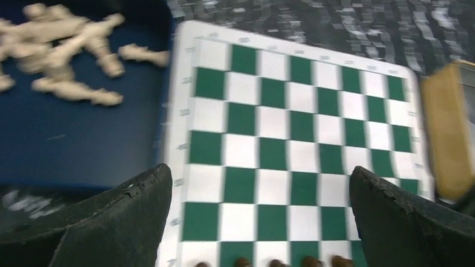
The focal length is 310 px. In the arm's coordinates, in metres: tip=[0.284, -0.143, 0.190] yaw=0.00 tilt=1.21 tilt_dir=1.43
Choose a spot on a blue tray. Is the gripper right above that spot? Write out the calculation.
Blue tray: pixel (43, 141)
Going straight down, the gripper lands at: (199, 204)
Offset right in the picture: about -0.142 m
Offset up in the picture: about 0.049 m
Picture right, in the arm's axes = (cos(yaw), sin(yaw)) = (cos(0.00), sin(0.00)) = (1.000, 0.000)
Picture up, in the arm's axes = (-sin(yaw), cos(yaw)) = (0.000, 1.000)
Move = offset right * picture right + offset up * picture up = -0.142 * (1.000, 0.000) + 0.049 * (0.000, 1.000) = (-0.142, 0.049) m
Target = tip + move = (0.284, -0.143) + (-0.142, 0.049) = (0.142, -0.094) m
Length of the move = sqrt((-0.142)^2 + 0.049^2) = 0.150 m
Lined up (within 0.02 m)? 0.150 >= 0.02, so no
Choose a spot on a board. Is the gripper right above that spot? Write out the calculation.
Board: pixel (292, 112)
Going straight down, the gripper lands at: (199, 204)
Offset right in the picture: about 0.101 m
Offset up in the picture: about 0.110 m
Picture right, in the arm's axes = (cos(yaw), sin(yaw)) = (cos(0.00), sin(0.00)) = (1.000, 0.000)
Picture up, in the arm's axes = (-sin(yaw), cos(yaw)) = (0.000, 1.000)
Move = offset right * picture right + offset up * picture up = 0.101 * (1.000, 0.000) + 0.110 * (0.000, 1.000) = (0.101, 0.110) m
Target = tip + move = (0.284, -0.143) + (0.101, 0.110) = (0.385, -0.033) m
Length of the move = sqrt(0.101^2 + 0.110^2) = 0.149 m
Lined up (within 0.02 m)? 0.149 >= 0.02, so no
